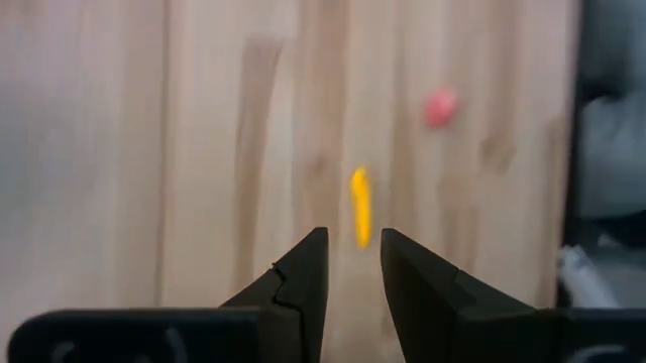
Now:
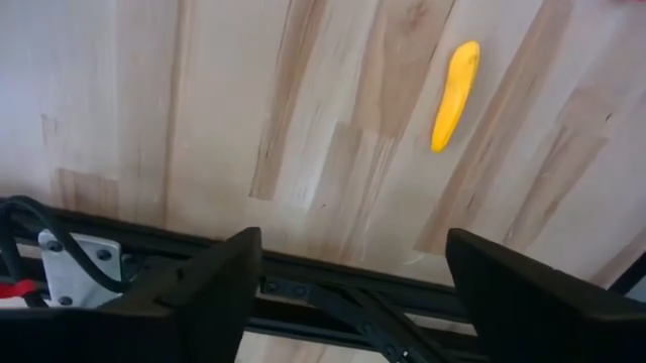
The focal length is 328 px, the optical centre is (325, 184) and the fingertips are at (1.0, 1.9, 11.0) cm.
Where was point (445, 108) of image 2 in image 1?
[359, 214]
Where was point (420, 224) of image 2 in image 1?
[377, 309]
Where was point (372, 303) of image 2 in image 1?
out of view
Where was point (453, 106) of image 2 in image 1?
[363, 211]
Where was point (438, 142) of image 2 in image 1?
[363, 241]
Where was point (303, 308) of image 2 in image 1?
out of view
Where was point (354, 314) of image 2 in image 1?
out of view
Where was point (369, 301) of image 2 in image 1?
out of view
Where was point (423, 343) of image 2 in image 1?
out of view
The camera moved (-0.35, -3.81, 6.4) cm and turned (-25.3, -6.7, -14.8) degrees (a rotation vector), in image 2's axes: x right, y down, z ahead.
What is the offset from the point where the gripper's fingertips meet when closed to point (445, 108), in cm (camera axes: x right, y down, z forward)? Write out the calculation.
Match in image 1: (359, 214)
Lens distortion: small
Without the rotation = (359, 214) rotated by (25.3, 6.7, 14.8) degrees = (412, 79)
Parallax in x = 412 - 445 = -33 px
Pixels from centre = 412 - 325 = 87 px
Depth = (focal length * move right - pixels from centre * move ahead) / parallax = (328 * (-0.35) - 87 * 6.4) / (-33) = (-114.8 - 556.8) / (-33) = -671.6 / (-33) = 20.4 cm
Right of the camera = (x - centre x) * depth / focal length = (445 - 325) * 20.4 / 328 = 7.5 cm
Down from the camera = (y - centre y) * depth / focal length = (108 - 184) * 20.4 / 328 = -4.7 cm
Offset = (right, down, depth) - fingertips = (7.5, -4.7, 20.4) - (1.0, 1.9, 11.0) = (6.5, -6.6, 9.4) cm
Would the fingertips close on that exact spot? no
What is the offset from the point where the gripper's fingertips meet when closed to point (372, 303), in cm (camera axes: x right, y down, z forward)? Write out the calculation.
Match in image 1: out of view, so can't triangulate
Depth ≈ 25.0 cm
Right of the camera = (x - centre x) * depth / focal length = (372 - 325) * 25.0 / 328 = 3.6 cm
Down from the camera = (y - centre y) * depth / focal length = (303 - 184) * 25.0 / 328 = 9.1 cm
Offset = (right, down, depth) - fingertips = (3.6, 9.1, 25.0) - (1.0, 1.9, 11.0) = (2.6, 7.2, 14.0) cm
Would the fingertips close on that exact spot? no
